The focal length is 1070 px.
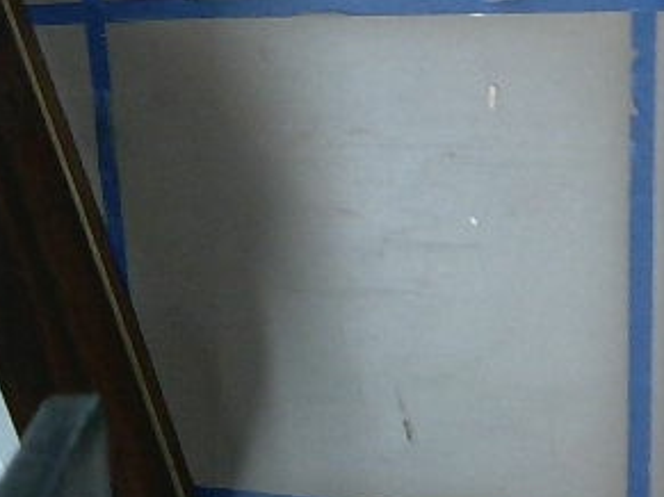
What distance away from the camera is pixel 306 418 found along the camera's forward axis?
1.641 feet

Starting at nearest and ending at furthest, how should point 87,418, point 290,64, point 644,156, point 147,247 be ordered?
point 87,418 → point 644,156 → point 290,64 → point 147,247

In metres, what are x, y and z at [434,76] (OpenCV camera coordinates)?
(0.042, -0.071, 0.434)

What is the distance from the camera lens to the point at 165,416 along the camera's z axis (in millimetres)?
510

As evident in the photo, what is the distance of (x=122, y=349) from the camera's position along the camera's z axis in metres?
0.489

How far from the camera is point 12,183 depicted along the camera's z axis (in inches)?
17.27

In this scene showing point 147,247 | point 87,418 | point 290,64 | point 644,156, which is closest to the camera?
point 87,418

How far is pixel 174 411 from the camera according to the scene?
51.7 centimetres

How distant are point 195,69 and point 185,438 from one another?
17.9 cm

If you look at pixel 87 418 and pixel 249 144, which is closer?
pixel 87 418

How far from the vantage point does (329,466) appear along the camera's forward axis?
0.505 metres

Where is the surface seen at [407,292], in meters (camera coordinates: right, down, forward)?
(0.033, 0.019, 0.467)

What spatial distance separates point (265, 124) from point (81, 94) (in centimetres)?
8.7

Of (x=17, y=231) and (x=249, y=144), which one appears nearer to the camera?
(x=17, y=231)

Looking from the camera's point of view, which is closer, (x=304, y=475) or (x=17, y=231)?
(x=17, y=231)

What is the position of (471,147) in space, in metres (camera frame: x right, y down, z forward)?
(0.057, -0.042, 0.439)

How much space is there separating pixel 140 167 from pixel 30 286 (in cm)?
7.7

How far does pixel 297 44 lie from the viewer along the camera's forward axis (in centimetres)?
44.5

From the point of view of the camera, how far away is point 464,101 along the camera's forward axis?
434 mm

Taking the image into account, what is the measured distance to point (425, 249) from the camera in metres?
0.459

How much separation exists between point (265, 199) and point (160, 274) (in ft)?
0.212

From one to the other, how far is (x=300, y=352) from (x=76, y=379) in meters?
0.099

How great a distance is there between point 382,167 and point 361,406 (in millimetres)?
113
